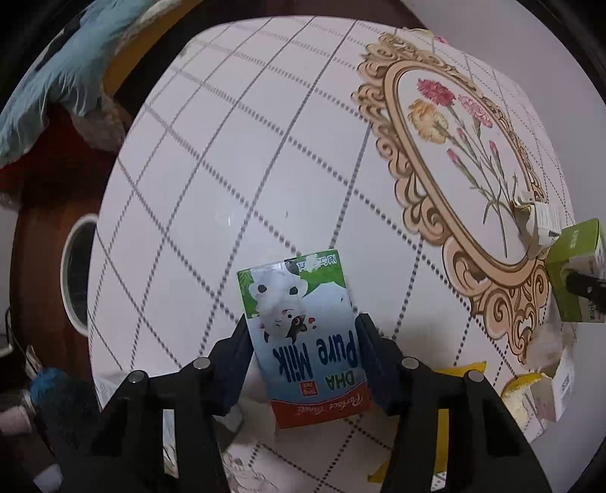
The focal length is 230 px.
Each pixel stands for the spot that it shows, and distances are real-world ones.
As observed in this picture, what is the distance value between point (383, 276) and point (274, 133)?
0.127 meters

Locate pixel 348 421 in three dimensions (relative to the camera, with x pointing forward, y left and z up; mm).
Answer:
(122, -29, -107)

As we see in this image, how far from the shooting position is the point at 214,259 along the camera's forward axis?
14.0 cm

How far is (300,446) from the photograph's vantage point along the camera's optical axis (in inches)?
4.71

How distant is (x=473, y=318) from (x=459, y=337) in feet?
0.058

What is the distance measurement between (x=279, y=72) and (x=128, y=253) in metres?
0.206

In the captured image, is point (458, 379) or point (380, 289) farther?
point (380, 289)

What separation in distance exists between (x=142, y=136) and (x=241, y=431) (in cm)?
26.2

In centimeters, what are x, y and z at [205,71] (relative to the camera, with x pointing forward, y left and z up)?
(17.1, 10.6, 19.9)

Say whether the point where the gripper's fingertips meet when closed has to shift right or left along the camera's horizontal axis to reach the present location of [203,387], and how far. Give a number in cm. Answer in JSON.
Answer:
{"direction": "left", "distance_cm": 3.3}

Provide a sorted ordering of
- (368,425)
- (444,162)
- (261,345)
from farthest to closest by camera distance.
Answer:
(444,162), (368,425), (261,345)

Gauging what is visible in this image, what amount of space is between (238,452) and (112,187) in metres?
0.246

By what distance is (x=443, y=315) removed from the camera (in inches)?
5.20

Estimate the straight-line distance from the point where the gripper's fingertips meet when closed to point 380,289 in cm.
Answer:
4.9

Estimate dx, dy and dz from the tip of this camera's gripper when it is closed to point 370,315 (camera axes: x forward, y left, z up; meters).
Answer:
(0.003, -0.040, 0.000)

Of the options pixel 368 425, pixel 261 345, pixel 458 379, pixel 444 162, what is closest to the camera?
pixel 458 379

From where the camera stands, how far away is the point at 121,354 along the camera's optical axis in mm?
130

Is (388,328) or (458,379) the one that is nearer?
(458,379)

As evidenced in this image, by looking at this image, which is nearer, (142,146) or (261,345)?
(261,345)

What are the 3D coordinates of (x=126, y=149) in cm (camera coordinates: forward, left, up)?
(15.8, 17.4, 10.6)

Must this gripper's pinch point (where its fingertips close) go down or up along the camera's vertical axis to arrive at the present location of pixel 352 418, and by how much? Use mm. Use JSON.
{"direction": "down", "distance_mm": 70}

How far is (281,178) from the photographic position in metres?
0.148

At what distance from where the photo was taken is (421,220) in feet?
0.466

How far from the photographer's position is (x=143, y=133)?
16.0 centimetres

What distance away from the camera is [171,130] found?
0.158m

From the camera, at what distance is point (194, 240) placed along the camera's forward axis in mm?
142

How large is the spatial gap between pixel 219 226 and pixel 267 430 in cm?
14.0
